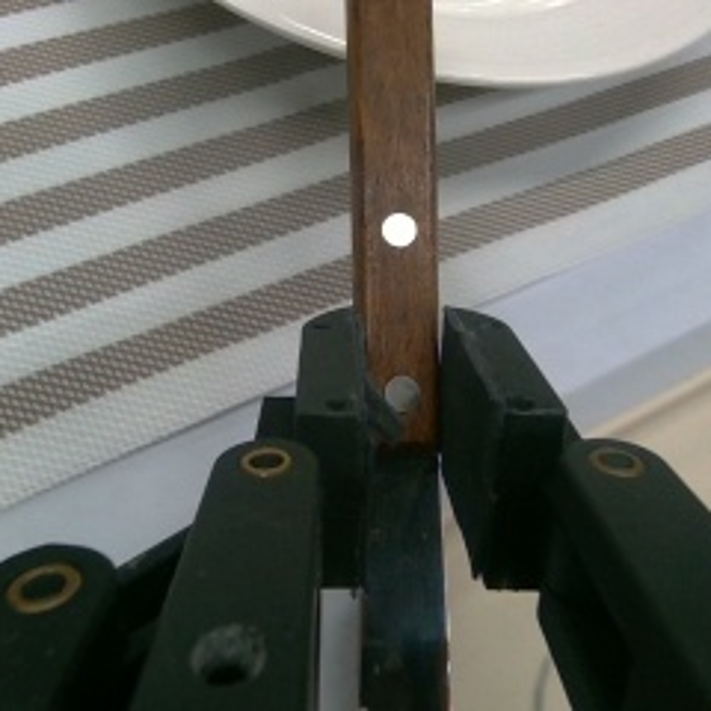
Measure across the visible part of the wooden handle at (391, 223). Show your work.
True span ≈ 1.2 cm
Endpoints: (354, 224), (434, 222)
Apparent span = sqrt((434 - 354)^2 + (224 - 222)^2) = 80 px
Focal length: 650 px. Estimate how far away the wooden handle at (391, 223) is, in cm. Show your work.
Distance = focal length * true span / apparent span = 650 * 1.2 / 80 = 9.8 cm
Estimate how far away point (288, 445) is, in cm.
7.4
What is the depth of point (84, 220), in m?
0.160
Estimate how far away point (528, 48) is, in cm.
16.1
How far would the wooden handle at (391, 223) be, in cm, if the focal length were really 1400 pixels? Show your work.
Distance = focal length * true span / apparent span = 1400 * 1.2 / 80 = 21.0 cm
